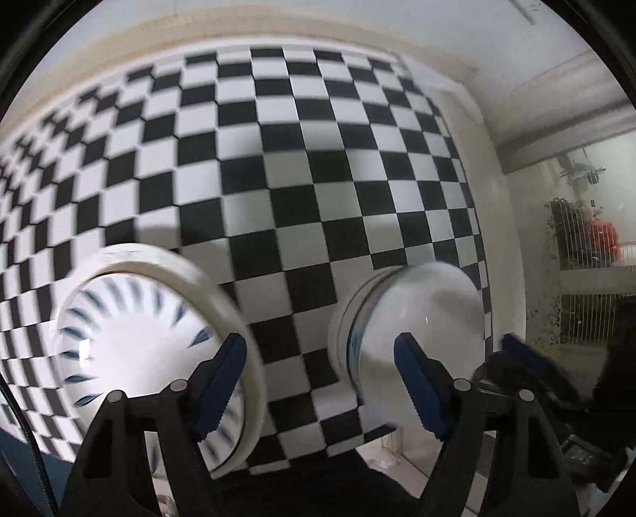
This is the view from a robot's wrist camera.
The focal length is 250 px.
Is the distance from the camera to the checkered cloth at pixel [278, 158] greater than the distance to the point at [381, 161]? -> nope
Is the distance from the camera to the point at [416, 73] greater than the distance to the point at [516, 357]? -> yep
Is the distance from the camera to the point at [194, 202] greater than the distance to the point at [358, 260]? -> nope
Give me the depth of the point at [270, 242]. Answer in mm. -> The camera is separated from the point at [270, 242] by 211 mm.
